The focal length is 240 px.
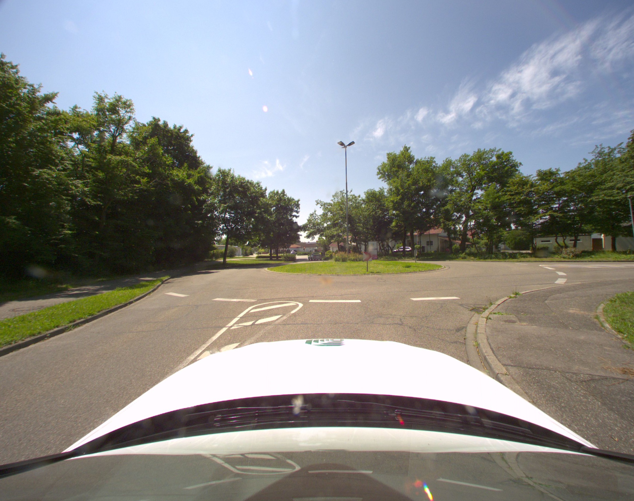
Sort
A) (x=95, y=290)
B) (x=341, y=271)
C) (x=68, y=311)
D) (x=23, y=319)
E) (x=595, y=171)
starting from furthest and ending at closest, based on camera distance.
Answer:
1. (x=595, y=171)
2. (x=341, y=271)
3. (x=95, y=290)
4. (x=68, y=311)
5. (x=23, y=319)

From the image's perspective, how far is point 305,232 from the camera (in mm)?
43202

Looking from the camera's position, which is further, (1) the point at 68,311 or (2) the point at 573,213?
(2) the point at 573,213

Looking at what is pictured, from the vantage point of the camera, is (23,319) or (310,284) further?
(310,284)

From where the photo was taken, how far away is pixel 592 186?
23.9 m

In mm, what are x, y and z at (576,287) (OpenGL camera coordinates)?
(7907, -1174, -7365)

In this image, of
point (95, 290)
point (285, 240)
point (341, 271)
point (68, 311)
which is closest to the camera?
point (68, 311)

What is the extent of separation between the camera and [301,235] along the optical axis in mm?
42610

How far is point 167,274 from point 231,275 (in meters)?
5.40

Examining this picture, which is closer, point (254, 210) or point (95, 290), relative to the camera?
point (95, 290)

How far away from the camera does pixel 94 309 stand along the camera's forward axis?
6386 mm

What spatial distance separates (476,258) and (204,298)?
25.9m

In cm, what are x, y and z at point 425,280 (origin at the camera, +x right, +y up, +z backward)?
(459, -136, -1047)

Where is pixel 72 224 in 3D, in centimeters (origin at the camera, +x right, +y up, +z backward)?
(-1523, 149, -1454)

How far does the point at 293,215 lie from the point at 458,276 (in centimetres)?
3389

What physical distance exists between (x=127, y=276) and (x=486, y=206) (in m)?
37.0

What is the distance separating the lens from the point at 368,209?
1373 inches

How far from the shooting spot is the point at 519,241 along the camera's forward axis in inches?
2323

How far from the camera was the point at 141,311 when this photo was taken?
648 centimetres

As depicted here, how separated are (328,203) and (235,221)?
2297 cm

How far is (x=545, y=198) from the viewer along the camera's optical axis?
23.4 meters

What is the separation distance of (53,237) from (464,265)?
78.3ft

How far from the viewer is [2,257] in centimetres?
1134
